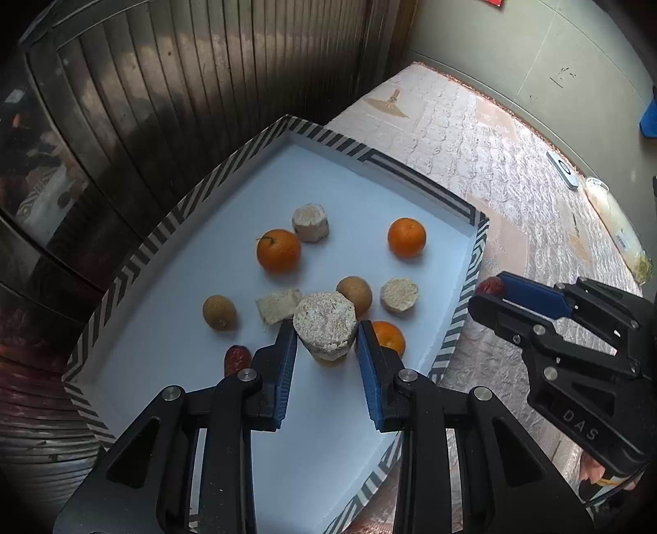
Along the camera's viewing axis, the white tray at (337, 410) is 155 mm out.
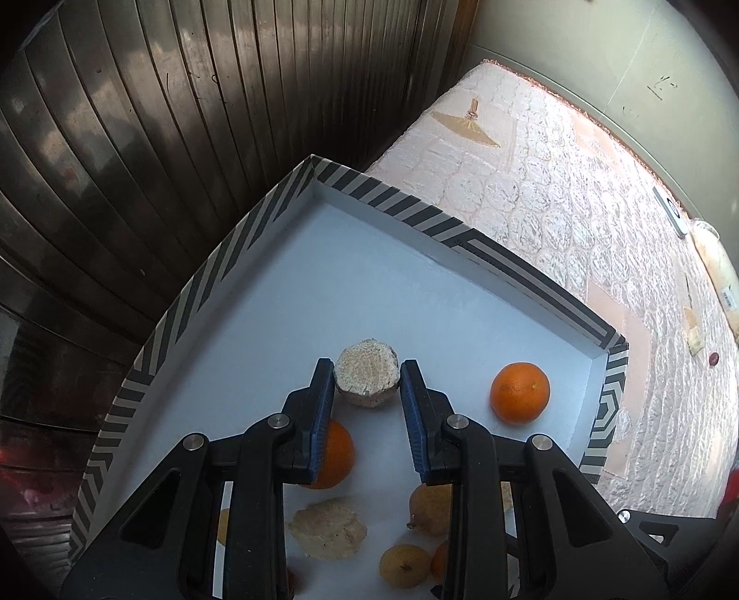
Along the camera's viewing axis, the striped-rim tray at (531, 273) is 131 mm out.
